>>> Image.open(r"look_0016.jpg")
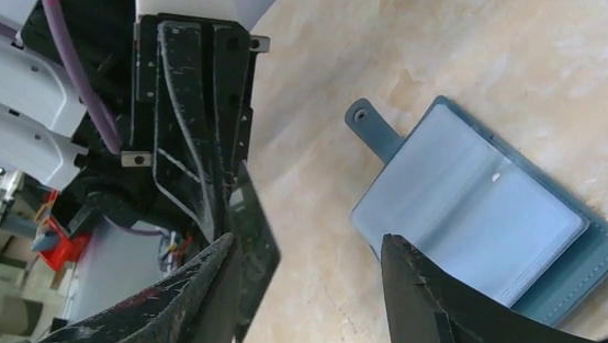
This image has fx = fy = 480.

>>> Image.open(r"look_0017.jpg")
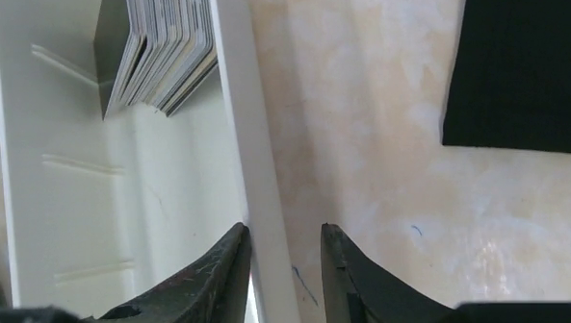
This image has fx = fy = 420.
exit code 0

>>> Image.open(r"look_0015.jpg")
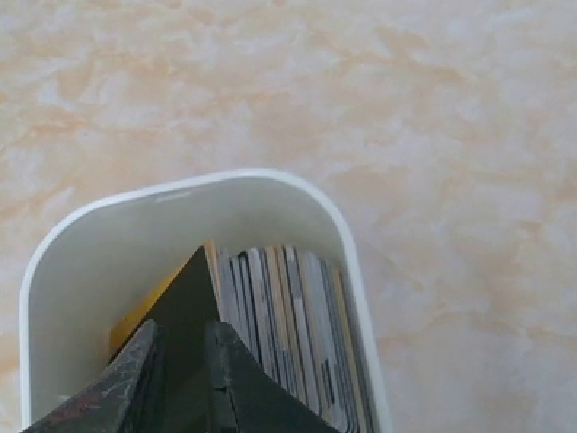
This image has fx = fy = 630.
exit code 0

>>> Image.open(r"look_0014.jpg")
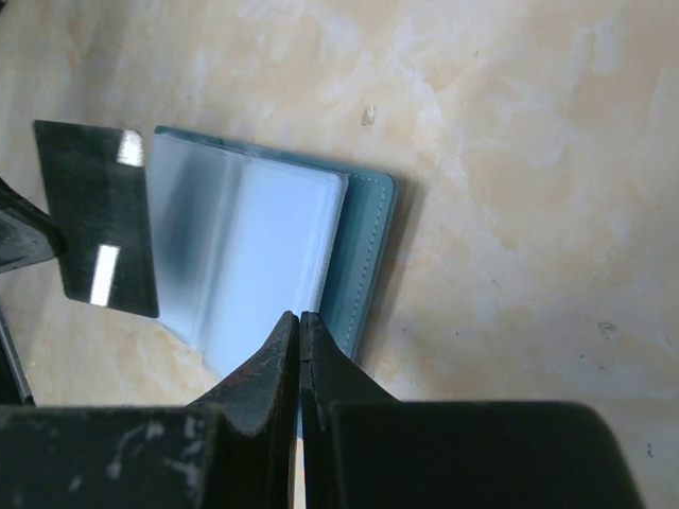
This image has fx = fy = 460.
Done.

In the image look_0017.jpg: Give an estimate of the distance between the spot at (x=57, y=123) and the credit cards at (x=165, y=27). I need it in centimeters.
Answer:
7.7 centimetres.
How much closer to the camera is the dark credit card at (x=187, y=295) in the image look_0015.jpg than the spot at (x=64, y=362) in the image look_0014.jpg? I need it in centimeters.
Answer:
13.1 centimetres.
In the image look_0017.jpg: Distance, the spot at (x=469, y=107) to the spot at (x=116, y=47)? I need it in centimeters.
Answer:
17.9 centimetres.
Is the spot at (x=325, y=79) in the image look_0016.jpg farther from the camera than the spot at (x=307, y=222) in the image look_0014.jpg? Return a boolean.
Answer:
True
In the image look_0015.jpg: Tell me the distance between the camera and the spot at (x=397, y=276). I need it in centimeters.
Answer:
26.2 centimetres.
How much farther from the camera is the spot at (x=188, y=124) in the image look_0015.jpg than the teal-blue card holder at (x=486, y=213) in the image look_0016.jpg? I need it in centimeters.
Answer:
6.9 centimetres.
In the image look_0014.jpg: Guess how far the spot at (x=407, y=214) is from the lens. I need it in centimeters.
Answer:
16.0 centimetres.
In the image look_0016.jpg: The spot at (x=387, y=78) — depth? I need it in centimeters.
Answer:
37.0 centimetres.
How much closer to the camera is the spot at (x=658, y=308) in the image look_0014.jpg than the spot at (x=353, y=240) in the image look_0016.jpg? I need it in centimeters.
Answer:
21.4 centimetres.
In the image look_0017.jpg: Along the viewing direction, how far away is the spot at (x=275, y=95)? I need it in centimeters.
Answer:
24.0 centimetres.
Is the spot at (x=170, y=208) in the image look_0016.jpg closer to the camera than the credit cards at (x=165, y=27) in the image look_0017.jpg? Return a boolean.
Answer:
False
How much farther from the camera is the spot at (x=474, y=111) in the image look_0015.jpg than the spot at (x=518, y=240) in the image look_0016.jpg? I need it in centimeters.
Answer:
7.6 centimetres.
